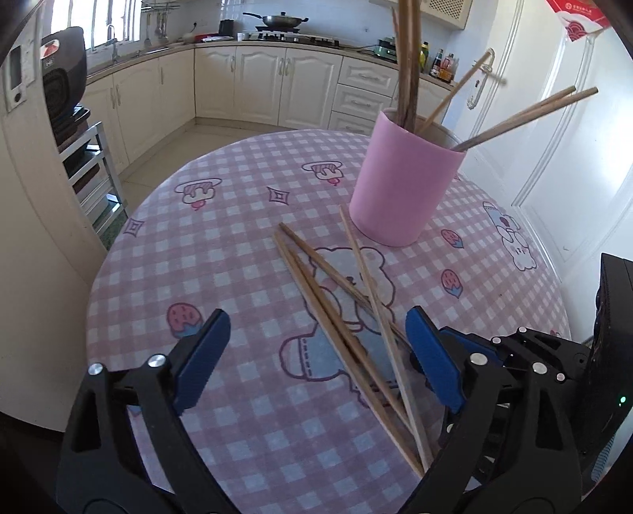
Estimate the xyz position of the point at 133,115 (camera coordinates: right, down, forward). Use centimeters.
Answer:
(-118.6, -82.1, 106.1)

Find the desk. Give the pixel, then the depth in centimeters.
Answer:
(245, 245), 19.7 centimeters

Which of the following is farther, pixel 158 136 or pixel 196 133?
pixel 196 133

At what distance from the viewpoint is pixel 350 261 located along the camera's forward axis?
205 mm

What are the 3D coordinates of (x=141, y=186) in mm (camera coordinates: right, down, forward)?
(-1107, -356, 1206)

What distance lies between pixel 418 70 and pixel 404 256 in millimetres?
160

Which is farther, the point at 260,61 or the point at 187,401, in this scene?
the point at 260,61

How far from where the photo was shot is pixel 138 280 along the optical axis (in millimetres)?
154

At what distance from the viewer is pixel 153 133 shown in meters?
1.33

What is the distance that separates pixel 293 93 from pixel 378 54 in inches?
27.71

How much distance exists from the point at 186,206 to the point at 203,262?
74mm

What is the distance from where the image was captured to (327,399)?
0.13 metres

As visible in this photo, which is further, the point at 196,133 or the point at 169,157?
the point at 196,133

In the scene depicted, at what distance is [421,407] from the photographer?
0.425 ft

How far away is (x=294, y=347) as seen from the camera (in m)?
0.15

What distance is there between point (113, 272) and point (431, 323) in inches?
9.04

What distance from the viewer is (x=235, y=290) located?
0.17 m

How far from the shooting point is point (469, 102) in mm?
605
